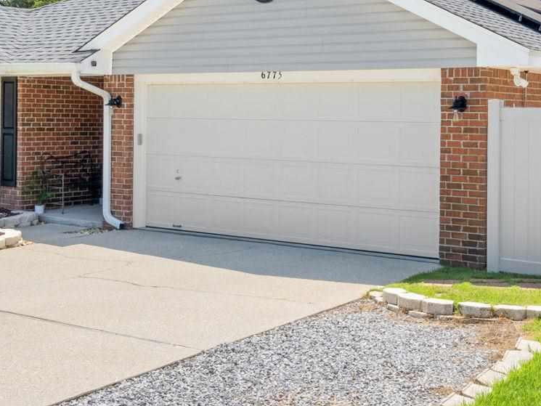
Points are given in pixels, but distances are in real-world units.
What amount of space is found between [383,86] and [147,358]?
17.4ft

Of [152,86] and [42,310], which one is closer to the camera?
[42,310]

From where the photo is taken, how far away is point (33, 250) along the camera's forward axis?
11291 millimetres

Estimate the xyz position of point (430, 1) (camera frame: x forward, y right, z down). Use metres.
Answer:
(9.51, 1.88, -2.36)

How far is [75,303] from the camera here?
27.2 feet

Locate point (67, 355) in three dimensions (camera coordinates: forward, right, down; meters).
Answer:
(6.56, -1.56, 1.15)

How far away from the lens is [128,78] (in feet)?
41.7

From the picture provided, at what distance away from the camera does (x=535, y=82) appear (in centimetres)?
1015

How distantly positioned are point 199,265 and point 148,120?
11.4 feet

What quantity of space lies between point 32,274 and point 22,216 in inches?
161

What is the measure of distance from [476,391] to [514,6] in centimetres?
850

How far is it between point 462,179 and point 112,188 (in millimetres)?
5832

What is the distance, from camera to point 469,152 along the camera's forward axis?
937 centimetres

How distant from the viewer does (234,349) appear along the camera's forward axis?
666 centimetres

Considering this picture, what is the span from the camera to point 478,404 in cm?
516

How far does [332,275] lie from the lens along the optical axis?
9.54 metres

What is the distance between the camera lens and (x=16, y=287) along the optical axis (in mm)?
8997

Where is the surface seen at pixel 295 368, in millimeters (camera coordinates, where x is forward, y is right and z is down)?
(6179, 179, 1180)

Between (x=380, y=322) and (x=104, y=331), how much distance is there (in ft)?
7.80
